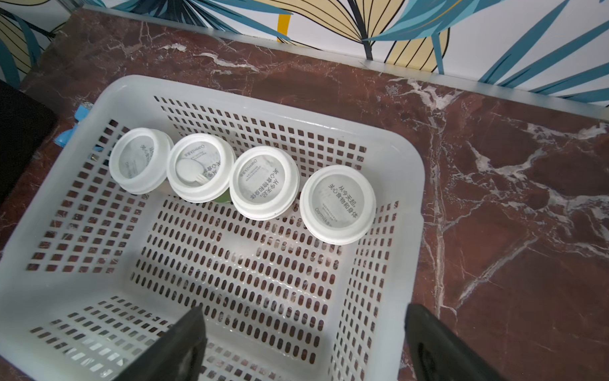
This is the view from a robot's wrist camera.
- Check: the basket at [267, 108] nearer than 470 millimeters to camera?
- Yes.
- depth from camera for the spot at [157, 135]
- Around 249 millimeters.
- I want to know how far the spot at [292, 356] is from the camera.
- Around 250 millimeters.
